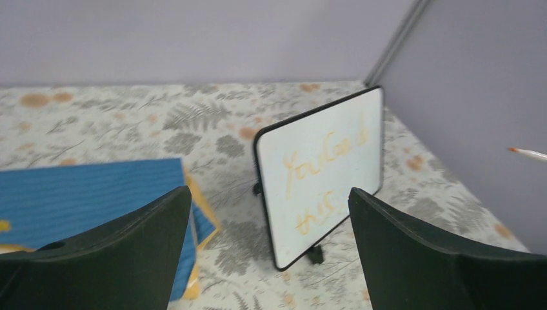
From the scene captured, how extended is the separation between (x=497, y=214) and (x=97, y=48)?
989 mm

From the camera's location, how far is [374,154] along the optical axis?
0.51 m

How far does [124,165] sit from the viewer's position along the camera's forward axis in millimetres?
436

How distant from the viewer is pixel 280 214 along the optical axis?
0.36m

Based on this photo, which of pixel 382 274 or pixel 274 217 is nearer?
pixel 382 274

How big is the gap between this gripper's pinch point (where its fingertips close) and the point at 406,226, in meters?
0.07

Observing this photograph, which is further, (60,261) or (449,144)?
(449,144)

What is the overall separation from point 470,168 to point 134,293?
2.887ft

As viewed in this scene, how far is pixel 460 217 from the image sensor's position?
609mm

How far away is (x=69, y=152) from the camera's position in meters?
0.44

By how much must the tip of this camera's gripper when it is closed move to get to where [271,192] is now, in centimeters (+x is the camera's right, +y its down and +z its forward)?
(-0.1, 2.3, 19.4)

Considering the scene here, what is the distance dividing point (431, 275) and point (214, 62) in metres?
0.65

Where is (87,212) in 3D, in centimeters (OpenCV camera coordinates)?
(-25.3, 7.4, 37.0)

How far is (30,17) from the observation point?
1.411 ft

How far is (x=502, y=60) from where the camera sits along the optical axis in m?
0.65

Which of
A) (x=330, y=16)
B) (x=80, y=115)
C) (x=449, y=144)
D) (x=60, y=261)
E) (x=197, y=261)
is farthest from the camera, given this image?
(x=449, y=144)

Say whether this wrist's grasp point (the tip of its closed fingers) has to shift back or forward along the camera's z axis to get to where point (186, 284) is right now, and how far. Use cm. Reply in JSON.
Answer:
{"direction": "forward", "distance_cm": 19.5}

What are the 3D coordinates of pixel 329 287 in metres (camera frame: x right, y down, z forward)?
(0.082, 0.195, 0.416)

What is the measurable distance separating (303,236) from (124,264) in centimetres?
34.5

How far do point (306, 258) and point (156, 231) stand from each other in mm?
371

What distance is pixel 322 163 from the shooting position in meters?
0.40

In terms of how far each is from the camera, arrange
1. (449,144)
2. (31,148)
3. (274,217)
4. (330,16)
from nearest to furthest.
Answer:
(274,217), (31,148), (330,16), (449,144)

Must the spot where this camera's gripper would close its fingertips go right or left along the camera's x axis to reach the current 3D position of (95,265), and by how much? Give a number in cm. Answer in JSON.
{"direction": "left", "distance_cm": 4.3}

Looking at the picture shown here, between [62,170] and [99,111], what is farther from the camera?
[99,111]

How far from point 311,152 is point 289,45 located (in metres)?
0.43

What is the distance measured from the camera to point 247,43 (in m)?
0.64

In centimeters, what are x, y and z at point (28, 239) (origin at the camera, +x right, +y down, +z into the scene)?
(-30.0, 10.0, 33.4)
